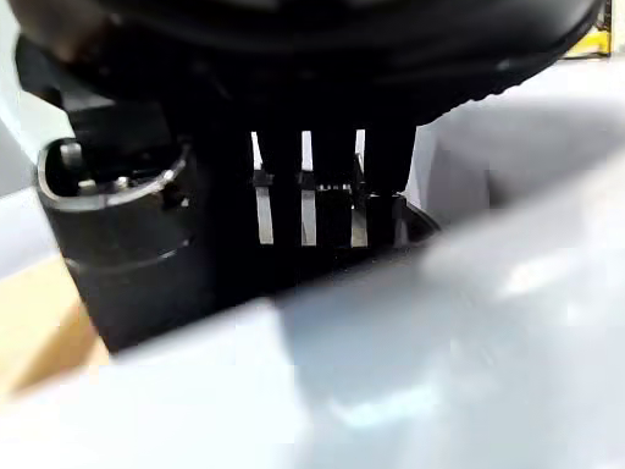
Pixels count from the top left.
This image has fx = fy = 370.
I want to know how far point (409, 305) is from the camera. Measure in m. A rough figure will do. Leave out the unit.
0.07
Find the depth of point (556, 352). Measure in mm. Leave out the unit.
100
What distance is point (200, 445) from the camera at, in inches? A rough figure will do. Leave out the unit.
3
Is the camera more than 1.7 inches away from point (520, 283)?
Yes.
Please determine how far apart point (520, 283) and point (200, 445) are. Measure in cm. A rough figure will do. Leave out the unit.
7
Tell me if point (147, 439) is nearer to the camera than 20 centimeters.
Yes.
